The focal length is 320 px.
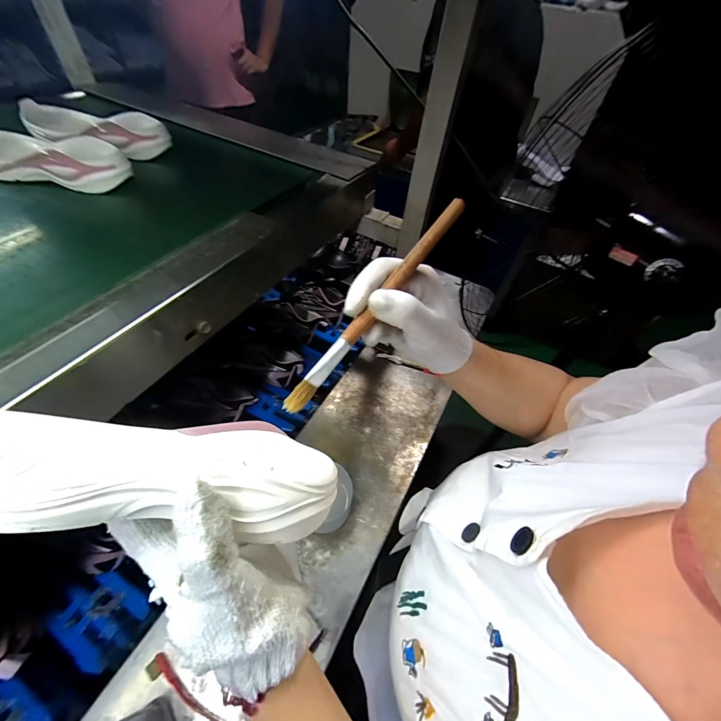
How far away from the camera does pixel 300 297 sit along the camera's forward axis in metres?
0.893

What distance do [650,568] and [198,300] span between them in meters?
0.408

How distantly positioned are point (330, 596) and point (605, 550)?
43.7 cm

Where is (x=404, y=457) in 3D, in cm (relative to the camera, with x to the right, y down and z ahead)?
(8.7, 19.1, 63.4)

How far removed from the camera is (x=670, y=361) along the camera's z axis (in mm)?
230

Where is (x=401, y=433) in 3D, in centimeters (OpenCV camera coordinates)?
(8.5, 15.2, 66.8)

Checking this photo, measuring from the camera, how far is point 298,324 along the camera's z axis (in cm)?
84.2

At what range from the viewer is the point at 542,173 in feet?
5.171

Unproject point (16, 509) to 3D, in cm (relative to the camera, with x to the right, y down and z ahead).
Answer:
(-15.5, 6.7, 14.5)

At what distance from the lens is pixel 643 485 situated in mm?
192

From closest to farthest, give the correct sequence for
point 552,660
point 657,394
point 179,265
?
point 552,660 < point 657,394 < point 179,265

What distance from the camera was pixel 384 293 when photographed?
218 mm

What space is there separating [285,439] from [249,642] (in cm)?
11.9

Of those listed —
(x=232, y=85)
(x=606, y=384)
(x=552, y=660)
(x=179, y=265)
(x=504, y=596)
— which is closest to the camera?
(x=552, y=660)

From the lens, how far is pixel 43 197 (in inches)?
17.00

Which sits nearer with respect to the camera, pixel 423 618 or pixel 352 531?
pixel 423 618

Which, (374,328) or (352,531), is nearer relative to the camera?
(374,328)

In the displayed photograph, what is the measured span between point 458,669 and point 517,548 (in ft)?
0.271

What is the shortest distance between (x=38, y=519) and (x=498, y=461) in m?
0.311

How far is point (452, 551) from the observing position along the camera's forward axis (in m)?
0.250

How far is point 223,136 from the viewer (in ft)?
2.000

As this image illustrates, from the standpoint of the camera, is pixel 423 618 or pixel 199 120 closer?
pixel 423 618

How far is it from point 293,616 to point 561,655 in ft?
0.463
